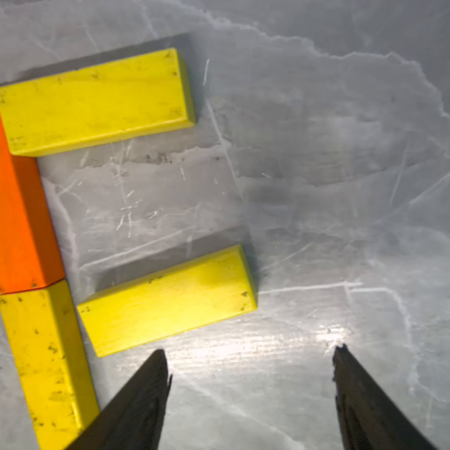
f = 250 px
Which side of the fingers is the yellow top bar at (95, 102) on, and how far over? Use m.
left by 0.073
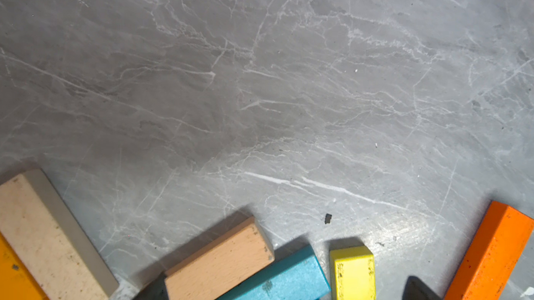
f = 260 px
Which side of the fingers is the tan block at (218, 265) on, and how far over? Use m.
left by 0.045
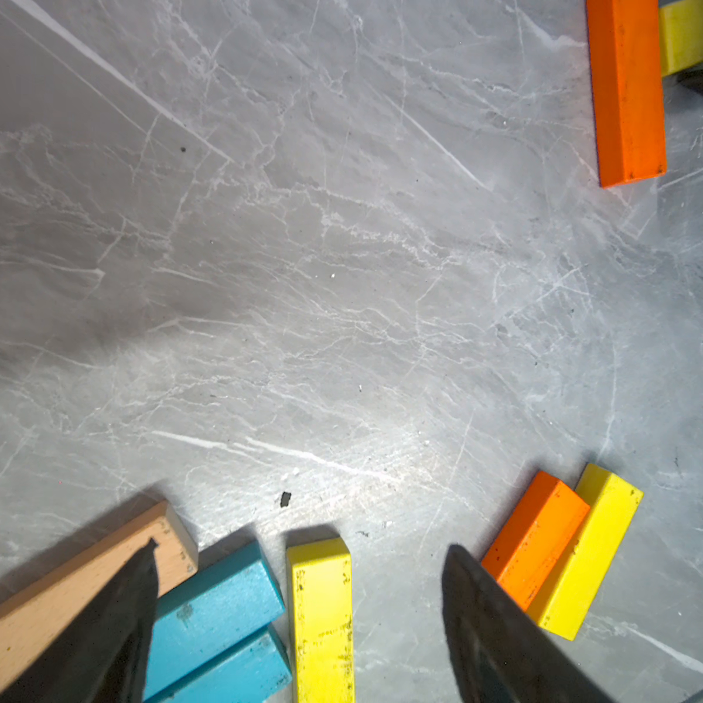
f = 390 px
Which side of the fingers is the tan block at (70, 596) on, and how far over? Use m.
left by 0.093
